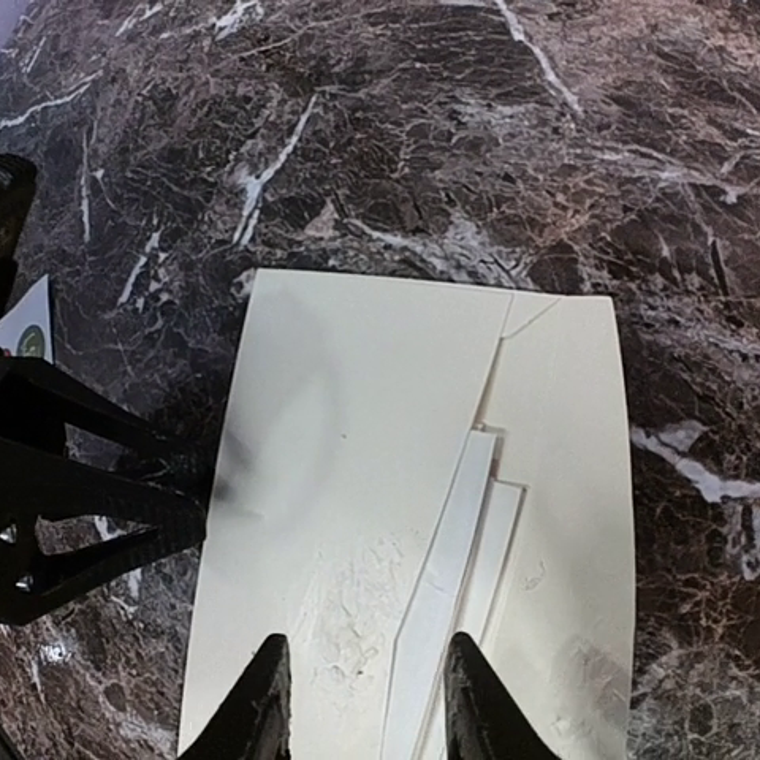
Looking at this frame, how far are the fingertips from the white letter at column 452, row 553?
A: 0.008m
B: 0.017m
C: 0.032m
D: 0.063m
D
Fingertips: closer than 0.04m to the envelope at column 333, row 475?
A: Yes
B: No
B
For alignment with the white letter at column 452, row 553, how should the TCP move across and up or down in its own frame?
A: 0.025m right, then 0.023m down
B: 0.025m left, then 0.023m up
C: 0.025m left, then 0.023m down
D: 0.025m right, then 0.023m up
A
